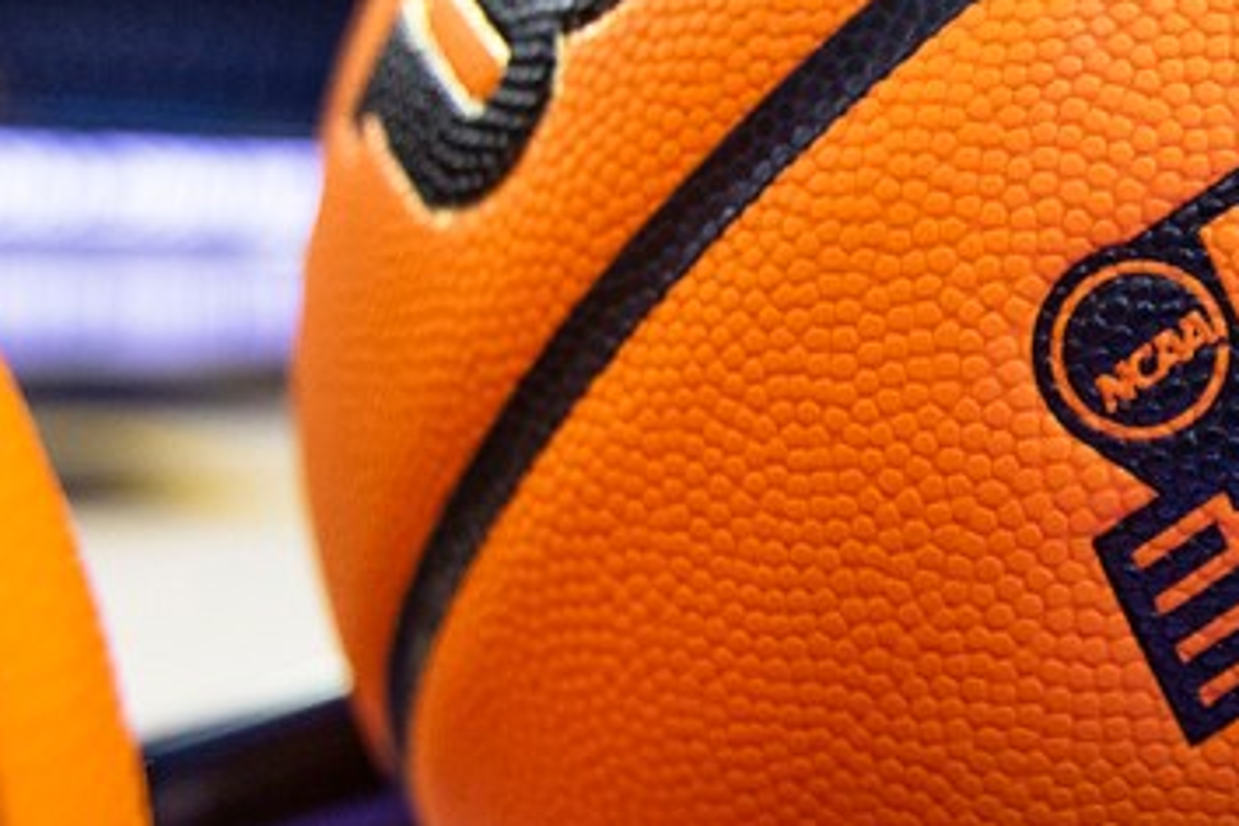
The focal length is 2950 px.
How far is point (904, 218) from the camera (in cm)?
35.7
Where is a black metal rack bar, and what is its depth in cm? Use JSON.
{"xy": [264, 810], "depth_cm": 46.1}
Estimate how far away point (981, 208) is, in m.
0.35
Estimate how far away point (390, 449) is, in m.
0.40
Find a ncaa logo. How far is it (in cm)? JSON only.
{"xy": [1135, 351], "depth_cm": 34.7}
